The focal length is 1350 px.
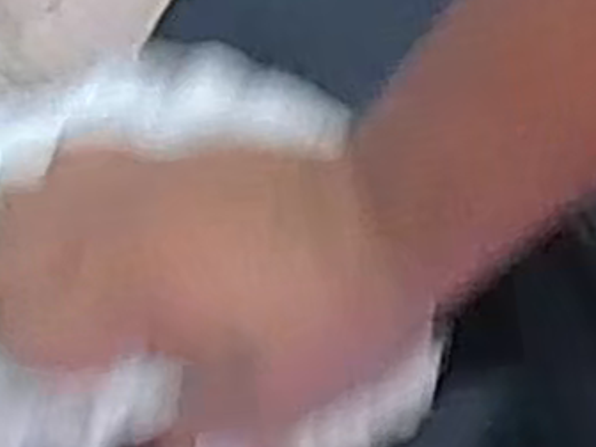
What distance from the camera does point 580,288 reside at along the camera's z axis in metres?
0.435

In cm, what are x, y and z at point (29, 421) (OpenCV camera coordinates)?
(-7.5, 5.5, 37.5)

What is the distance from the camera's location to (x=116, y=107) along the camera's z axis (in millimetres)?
437

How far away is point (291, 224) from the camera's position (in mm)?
376

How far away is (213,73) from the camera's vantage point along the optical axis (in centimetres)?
44.7

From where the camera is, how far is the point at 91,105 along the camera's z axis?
43.8 centimetres

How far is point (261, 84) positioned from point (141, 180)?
6.4 centimetres

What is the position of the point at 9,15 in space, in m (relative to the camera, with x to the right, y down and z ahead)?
(-0.105, -0.076, 0.491)

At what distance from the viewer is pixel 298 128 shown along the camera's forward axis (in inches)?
16.95

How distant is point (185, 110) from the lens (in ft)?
1.426

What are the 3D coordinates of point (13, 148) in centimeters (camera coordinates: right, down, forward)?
(-9.0, -2.4, 42.4)

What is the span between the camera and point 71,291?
0.381m

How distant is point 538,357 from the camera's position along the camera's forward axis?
16.94 inches
